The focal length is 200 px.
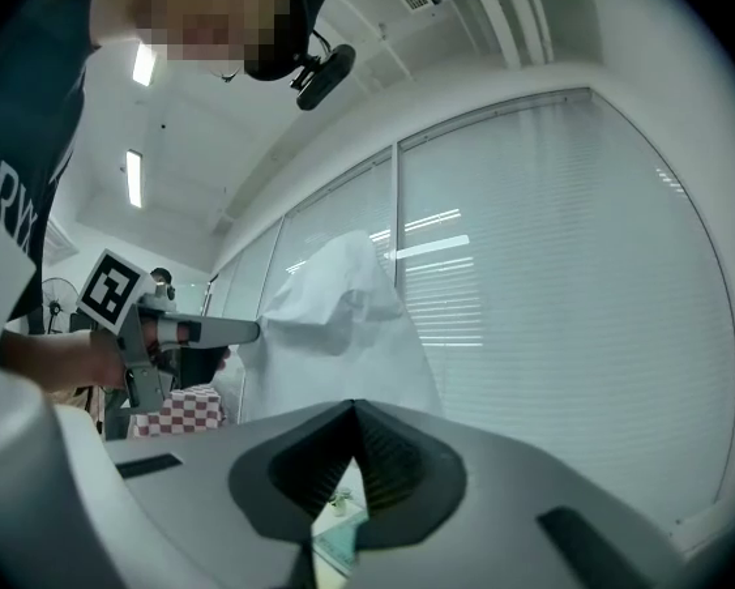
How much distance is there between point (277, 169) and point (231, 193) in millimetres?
771

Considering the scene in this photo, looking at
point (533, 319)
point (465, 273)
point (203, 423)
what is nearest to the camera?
point (533, 319)

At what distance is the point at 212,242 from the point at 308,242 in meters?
2.867

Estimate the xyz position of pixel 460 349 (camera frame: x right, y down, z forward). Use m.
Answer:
(0.254, 0.149, 0.504)

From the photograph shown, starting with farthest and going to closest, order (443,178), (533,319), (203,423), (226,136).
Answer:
(226,136)
(203,423)
(443,178)
(533,319)

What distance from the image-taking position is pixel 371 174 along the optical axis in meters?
0.960

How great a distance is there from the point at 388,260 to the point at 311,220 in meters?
0.696

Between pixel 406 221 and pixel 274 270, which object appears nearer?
pixel 406 221

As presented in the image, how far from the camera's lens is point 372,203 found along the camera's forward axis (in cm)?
87.7

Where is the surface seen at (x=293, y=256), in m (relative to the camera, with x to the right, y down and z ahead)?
(-0.455, -0.235, 1.152)

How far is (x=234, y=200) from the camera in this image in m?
2.286

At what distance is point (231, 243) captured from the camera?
2.298 metres

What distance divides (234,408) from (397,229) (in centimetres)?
149.7

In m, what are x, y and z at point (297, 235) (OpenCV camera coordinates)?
(-0.454, -0.384, 1.207)

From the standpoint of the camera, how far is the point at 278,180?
1.833 metres

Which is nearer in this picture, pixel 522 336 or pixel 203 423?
pixel 522 336

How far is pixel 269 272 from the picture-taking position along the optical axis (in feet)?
4.234

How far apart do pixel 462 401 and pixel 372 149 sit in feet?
4.035

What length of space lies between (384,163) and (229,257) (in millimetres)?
2193

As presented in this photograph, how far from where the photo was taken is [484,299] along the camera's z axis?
0.502m

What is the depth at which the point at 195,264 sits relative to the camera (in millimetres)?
2507

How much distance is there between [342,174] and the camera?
3.486 feet

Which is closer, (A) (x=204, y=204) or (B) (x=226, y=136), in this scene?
(B) (x=226, y=136)
